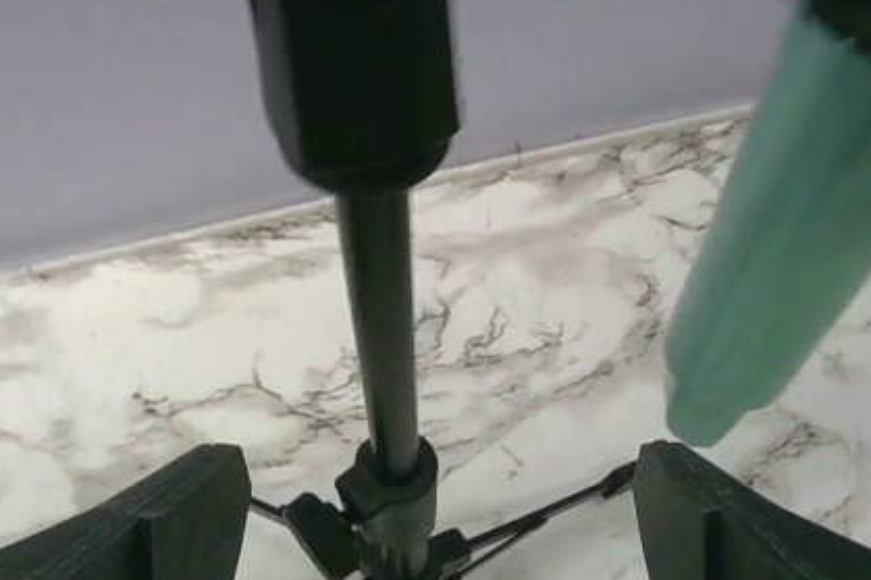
Operator: How far apart are the fingertips and the black tripod stand at pixel (377, 539)?
Robot: 2.3 inches
